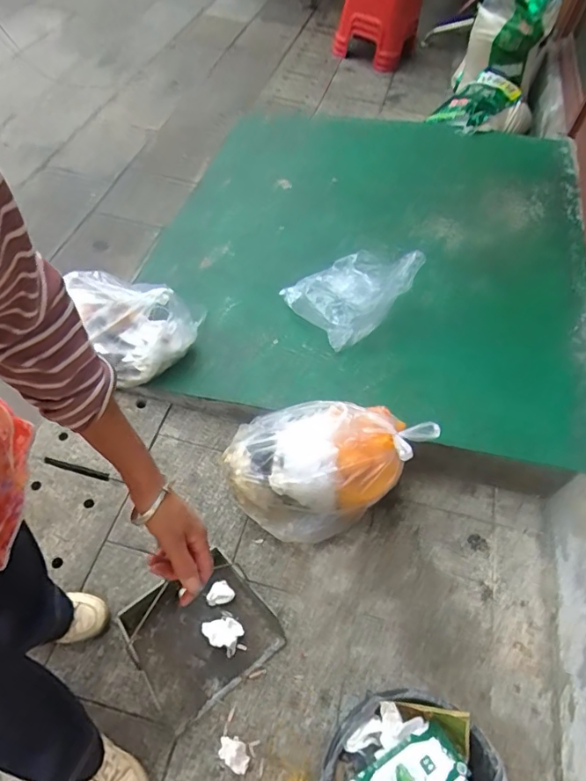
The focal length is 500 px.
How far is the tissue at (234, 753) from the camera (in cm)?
94.5
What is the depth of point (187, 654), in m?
1.01
